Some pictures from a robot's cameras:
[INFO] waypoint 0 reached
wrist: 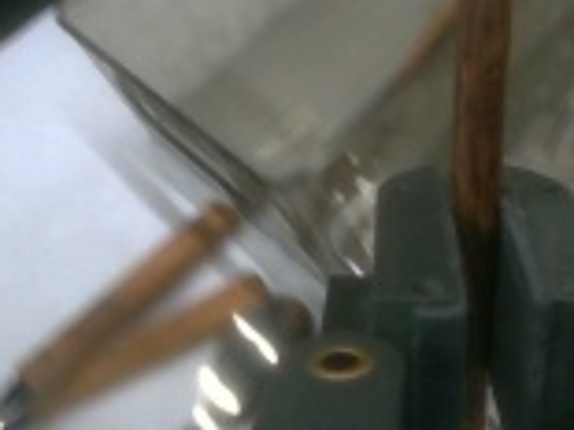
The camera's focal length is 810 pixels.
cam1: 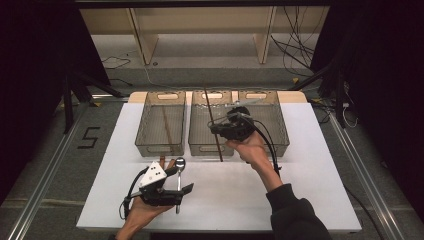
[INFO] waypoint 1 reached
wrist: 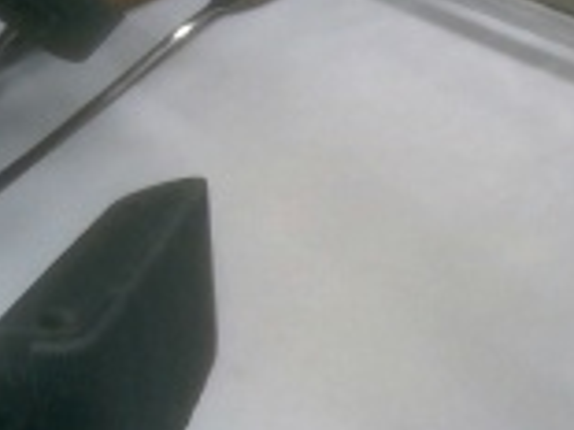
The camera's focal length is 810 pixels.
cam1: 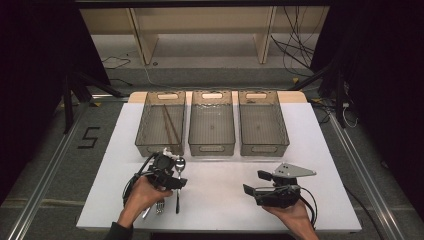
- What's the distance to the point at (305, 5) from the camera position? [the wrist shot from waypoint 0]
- Roughly 39.7 centimetres from the viewpoint.
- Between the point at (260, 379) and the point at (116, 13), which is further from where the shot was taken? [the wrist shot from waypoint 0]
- The point at (116, 13) lies farther out.
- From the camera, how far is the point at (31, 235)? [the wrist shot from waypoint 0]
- Its depth is about 37.5 centimetres.
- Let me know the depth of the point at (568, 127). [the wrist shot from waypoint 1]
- I'd estimate 22.9 centimetres.
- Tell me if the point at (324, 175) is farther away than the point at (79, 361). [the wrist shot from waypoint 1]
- Yep.
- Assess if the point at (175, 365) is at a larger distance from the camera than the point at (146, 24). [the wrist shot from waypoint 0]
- Nope.
